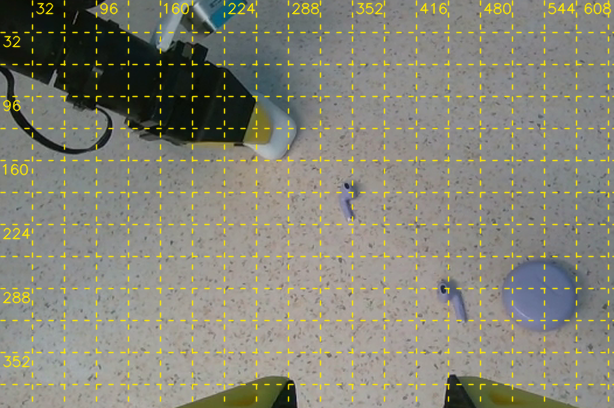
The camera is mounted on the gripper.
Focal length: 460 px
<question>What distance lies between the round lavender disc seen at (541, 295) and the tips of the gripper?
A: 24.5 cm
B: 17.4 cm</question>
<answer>A</answer>
